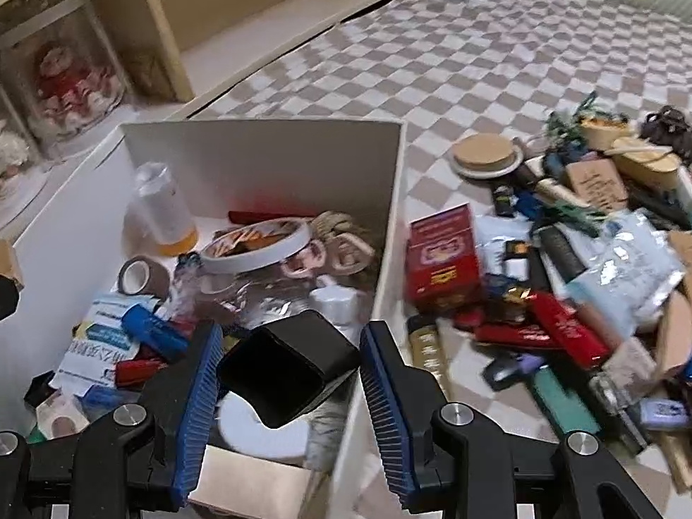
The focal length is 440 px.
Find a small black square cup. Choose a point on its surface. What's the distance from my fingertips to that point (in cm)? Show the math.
Where the fingertips would meet: pixel (295, 343), depth ≈ 12.9 cm
Small black square cup: pixel (289, 365), depth ≈ 10.8 cm
Forward = object depth - fingertip depth = 10.8 - 12.9 = -2.1 cm
Right of the fingertips ≈ -0.2 cm
Down from the fingertips ≈ 0.0 cm
Distance = √(forward² + right² + down²) = √((-2.1)² + (-0.2)² + 0.0²) = 2.1 cm
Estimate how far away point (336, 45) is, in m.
0.702
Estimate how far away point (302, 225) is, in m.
0.340
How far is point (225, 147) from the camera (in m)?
0.367
